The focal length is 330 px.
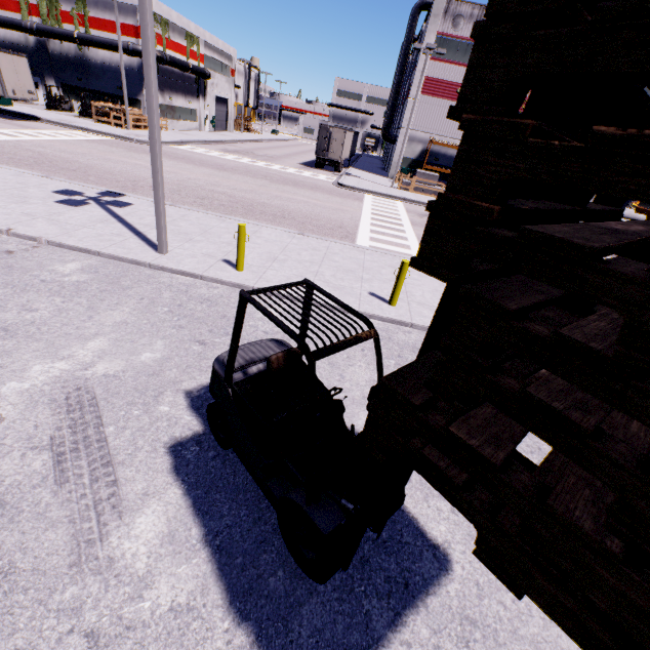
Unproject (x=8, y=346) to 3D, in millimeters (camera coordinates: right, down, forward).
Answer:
(-4839, 316, 4996)

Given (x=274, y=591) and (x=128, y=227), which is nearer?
(x=274, y=591)

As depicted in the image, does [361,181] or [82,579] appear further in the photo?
[361,181]

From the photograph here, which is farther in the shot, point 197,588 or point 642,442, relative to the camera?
point 197,588

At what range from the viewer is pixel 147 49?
6.37 m

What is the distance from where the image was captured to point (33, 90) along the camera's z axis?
24.7 meters

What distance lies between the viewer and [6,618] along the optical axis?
2.56 metres

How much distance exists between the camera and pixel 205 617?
2.78 metres

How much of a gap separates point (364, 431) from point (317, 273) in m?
8.08

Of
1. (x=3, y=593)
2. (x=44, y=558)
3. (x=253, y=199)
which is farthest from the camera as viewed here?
(x=253, y=199)

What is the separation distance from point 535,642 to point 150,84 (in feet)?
33.6

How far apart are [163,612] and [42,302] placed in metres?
5.83

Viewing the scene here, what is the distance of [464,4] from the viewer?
94.7 ft

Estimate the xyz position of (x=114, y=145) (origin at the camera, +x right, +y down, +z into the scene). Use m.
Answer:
(-15.00, -12.82, 23.30)

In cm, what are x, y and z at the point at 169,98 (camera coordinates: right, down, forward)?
(-1775, -2584, 3742)

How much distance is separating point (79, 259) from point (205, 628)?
805 centimetres

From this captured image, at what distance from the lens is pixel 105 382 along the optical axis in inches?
186

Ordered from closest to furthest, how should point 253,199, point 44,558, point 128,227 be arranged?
point 44,558
point 128,227
point 253,199

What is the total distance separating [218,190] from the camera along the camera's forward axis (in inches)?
678

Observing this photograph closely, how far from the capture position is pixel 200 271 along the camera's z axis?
26.5 feet

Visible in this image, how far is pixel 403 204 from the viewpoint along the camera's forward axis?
24.4m

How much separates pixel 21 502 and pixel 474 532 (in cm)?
486

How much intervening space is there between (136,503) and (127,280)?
543cm
